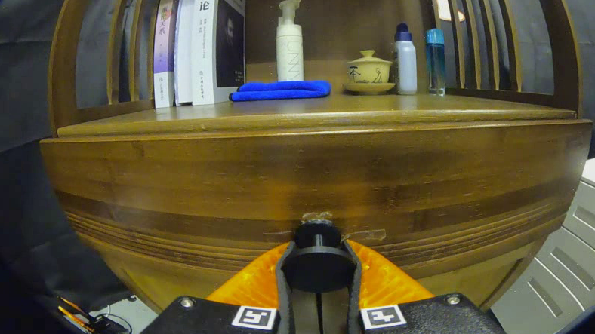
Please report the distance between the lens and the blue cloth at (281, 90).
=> From the lens, the blue cloth at (281, 90) is about 322 millimetres away.
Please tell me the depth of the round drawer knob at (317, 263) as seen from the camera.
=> The estimated depth of the round drawer knob at (317, 263) from the camera is 113 millimetres.
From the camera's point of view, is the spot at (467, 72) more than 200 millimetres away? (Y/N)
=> Y
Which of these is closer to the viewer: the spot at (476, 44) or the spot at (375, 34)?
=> Checking the spot at (476, 44) against the spot at (375, 34), the one with less depth is the spot at (476, 44).
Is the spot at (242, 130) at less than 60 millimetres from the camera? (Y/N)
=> N
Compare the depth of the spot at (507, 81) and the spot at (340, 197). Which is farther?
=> Of the spot at (507, 81) and the spot at (340, 197), the more distant from the viewpoint is the spot at (507, 81).
